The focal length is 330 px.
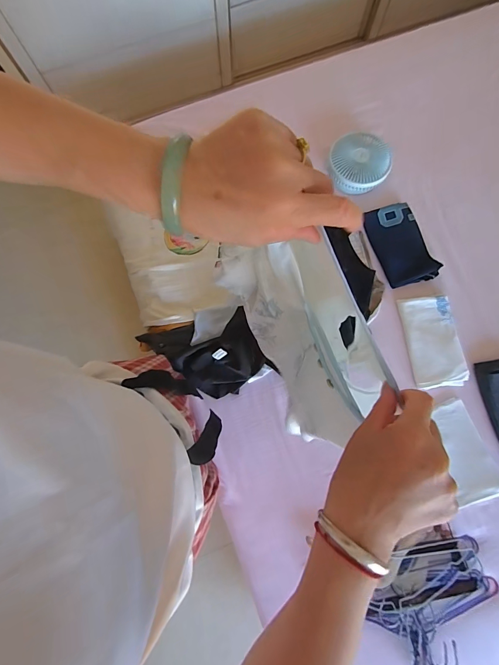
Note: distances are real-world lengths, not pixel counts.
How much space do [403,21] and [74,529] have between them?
85.66 inches

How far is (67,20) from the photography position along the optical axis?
1081 mm

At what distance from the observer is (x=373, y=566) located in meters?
0.23

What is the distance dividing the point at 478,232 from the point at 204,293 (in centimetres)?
83.4

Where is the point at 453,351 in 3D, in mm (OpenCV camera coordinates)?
(541, 50, 872)

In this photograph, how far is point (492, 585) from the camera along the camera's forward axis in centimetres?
79.2

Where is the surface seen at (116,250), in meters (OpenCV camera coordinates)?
(-0.575, -0.355, 1.418)

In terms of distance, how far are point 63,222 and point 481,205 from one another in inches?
59.44

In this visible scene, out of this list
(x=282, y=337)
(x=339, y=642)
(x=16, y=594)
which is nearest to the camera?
(x=16, y=594)

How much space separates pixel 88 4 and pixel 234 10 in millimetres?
546

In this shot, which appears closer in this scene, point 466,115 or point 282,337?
point 282,337

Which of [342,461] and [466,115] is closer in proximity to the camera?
[342,461]

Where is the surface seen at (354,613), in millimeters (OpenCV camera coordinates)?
(73, 197, 230)

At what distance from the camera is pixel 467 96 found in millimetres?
1040

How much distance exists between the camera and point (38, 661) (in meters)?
0.15

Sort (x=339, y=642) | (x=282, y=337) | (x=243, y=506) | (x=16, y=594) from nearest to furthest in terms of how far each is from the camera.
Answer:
(x=16, y=594), (x=339, y=642), (x=282, y=337), (x=243, y=506)

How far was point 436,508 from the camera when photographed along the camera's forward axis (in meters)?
0.23

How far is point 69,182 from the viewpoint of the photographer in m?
0.24

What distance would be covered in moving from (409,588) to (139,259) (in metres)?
1.07

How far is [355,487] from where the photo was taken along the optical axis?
0.25m

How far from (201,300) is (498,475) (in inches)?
34.40

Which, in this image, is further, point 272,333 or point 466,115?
point 466,115

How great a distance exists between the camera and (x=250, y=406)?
2.858ft
